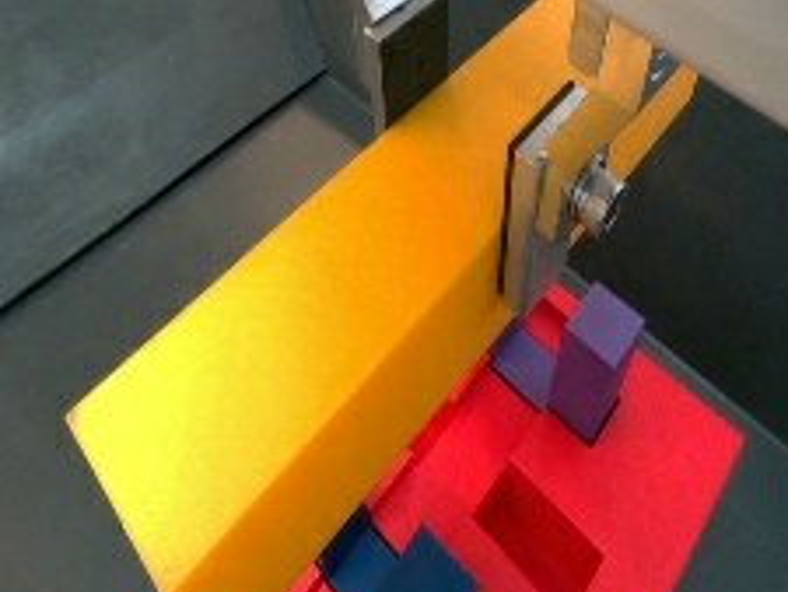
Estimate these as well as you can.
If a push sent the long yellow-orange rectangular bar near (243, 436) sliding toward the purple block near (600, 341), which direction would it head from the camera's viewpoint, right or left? Right
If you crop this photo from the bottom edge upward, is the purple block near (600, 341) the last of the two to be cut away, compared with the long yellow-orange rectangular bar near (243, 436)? Yes
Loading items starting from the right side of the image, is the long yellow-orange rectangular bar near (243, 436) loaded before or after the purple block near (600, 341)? After
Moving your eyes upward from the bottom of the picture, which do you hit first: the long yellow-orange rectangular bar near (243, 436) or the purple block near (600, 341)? The long yellow-orange rectangular bar
